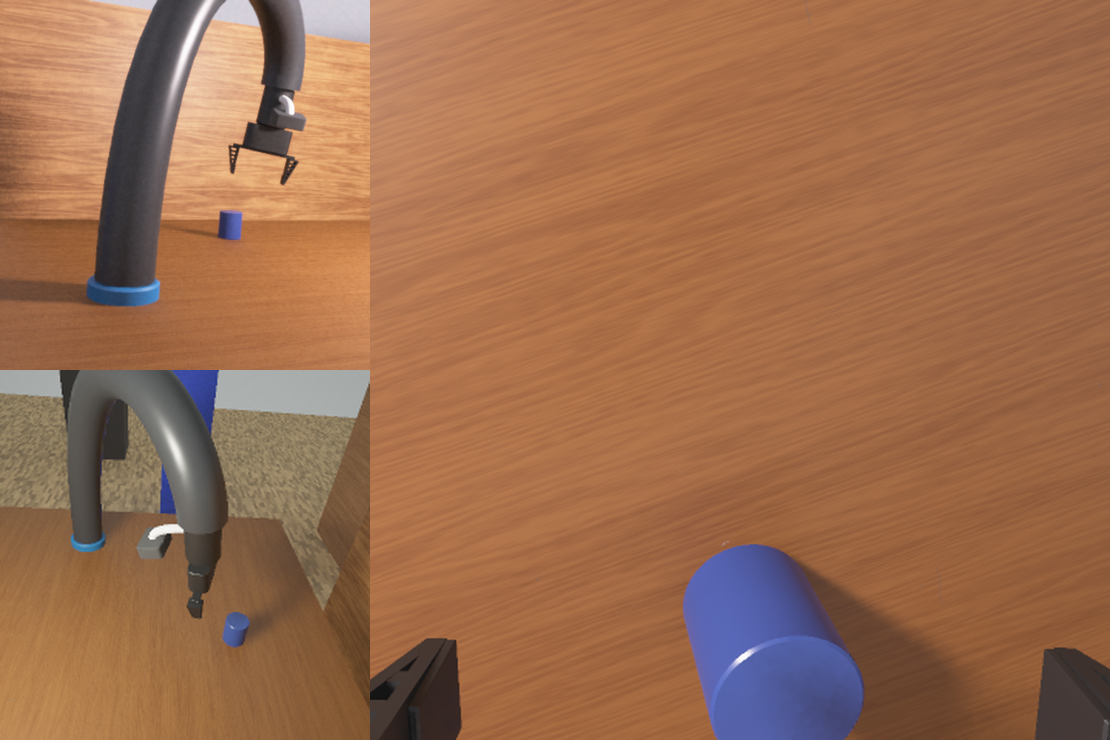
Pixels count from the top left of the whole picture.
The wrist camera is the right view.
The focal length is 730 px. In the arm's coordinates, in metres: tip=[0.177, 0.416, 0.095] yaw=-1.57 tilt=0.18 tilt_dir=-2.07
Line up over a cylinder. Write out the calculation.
Cylinder: at (768, 651)
Spot straight below the gripper: (655, 420)
Offset right in the image: about 0.026 m
Offset up in the image: about -0.051 m
Image right, in the arm's axes = (cos(yaw), sin(yaw)) = (cos(-1.57), sin(-1.57)) = (0.001, -1.000)
Image up, in the arm's axes = (-sin(yaw), cos(yaw)) = (1.000, 0.001)
Move = offset right * image right + offset up * image up = 0.026 * (0.001, -1.000) + (-0.051) * (1.000, 0.001) = (-0.051, -0.026) m
New position = tip + move = (0.177, 0.416) + (-0.051, -0.026) = (0.126, 0.390) m
Length of the move = sqrt((-0.051)^2 + (-0.026)^2) = 0.057 m
Lined up already (within 0.02 m)? 0.057 >= 0.02, so no
